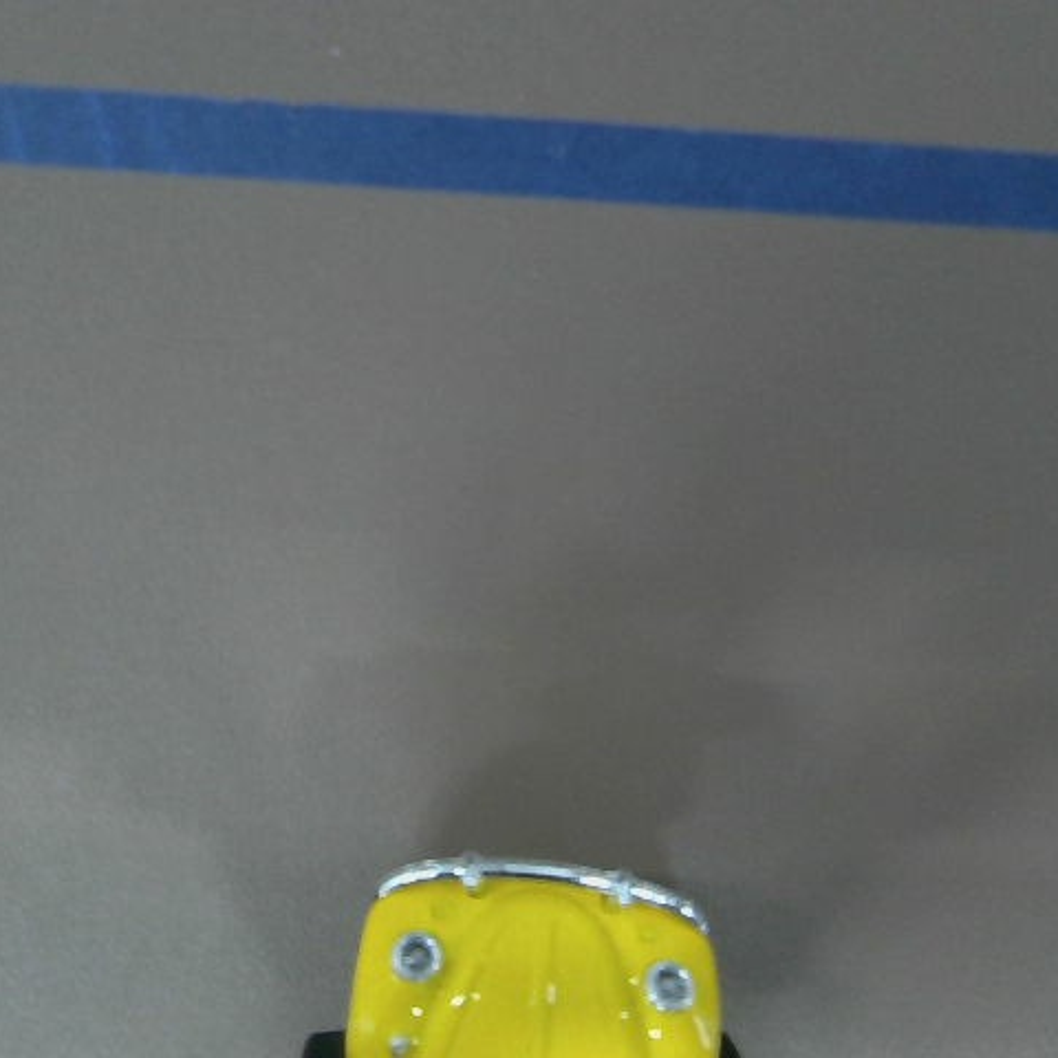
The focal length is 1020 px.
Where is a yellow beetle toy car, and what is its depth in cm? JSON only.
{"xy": [492, 957], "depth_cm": 12.7}
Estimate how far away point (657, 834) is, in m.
0.157
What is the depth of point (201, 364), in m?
0.141
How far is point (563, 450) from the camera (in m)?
0.145
